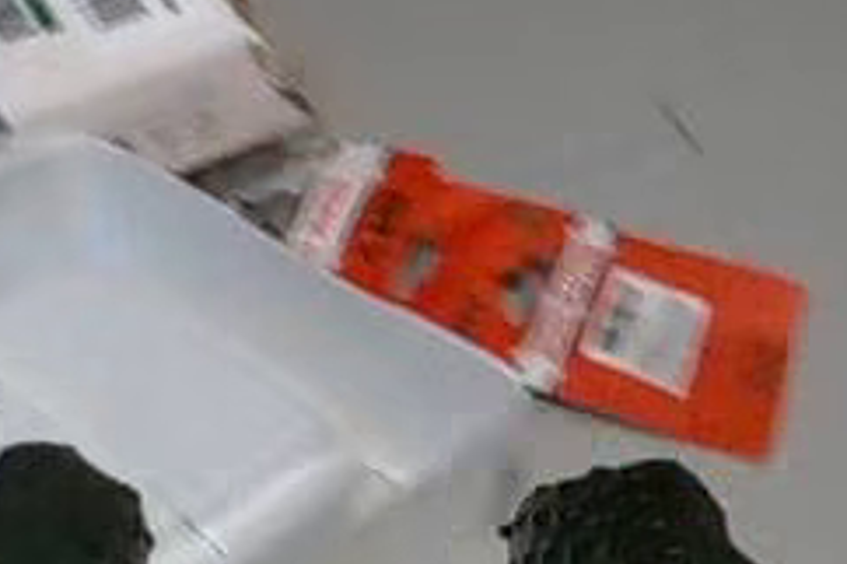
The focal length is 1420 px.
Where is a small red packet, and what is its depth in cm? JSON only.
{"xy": [652, 334], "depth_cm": 26.6}
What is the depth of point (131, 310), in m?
0.224
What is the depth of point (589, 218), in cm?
28.9
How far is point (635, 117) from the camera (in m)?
0.339
